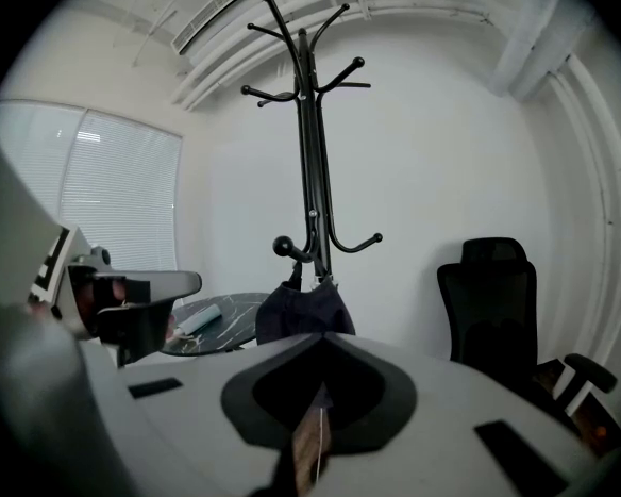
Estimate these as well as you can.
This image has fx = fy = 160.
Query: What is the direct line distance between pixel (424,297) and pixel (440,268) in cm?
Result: About 18.6 cm
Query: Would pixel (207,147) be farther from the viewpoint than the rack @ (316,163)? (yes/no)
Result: Yes
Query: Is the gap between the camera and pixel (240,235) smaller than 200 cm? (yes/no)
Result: Yes
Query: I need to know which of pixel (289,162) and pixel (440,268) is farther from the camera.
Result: Pixel (289,162)
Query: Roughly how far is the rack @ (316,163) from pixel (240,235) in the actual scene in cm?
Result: About 103.3 cm
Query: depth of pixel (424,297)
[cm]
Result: About 72.8 cm
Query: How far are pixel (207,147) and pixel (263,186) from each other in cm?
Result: About 94.4 cm
